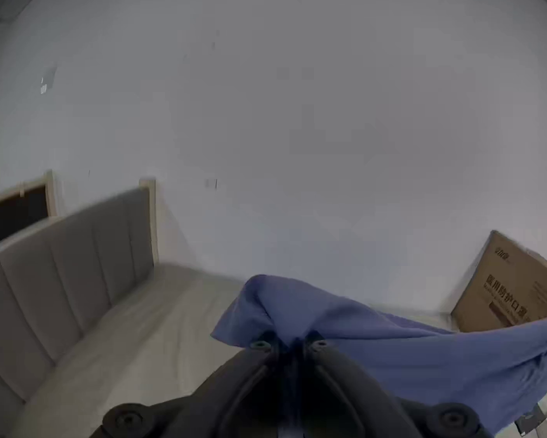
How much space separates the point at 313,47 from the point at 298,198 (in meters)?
0.552

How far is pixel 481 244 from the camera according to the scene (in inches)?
27.90

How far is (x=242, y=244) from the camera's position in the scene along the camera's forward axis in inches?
34.08

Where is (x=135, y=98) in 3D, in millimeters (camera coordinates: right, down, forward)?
(-587, -522, 738)

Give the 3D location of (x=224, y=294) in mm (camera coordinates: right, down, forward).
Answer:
(-189, 284, 796)

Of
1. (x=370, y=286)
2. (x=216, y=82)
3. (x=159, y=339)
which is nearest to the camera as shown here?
(x=159, y=339)

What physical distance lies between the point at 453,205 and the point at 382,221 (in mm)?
327

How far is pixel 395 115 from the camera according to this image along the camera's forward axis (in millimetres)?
644

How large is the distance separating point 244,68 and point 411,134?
2.065 feet

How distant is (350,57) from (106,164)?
1.106 m

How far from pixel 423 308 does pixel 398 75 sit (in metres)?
1.027

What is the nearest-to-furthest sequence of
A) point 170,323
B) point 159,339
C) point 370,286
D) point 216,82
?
point 159,339, point 170,323, point 216,82, point 370,286

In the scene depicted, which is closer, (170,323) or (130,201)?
(170,323)

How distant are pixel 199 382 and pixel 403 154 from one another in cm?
94.6

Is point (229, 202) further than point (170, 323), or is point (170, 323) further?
point (229, 202)

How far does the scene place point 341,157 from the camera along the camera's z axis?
2.355ft

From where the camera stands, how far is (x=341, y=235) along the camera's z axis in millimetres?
798

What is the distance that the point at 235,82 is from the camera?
0.688 meters

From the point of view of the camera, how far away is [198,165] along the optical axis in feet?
2.608

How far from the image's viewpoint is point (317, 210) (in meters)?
0.785

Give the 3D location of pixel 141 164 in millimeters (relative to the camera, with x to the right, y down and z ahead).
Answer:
(-561, -242, 822)

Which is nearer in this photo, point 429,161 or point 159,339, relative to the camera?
point 159,339

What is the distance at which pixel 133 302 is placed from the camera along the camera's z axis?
0.644 metres
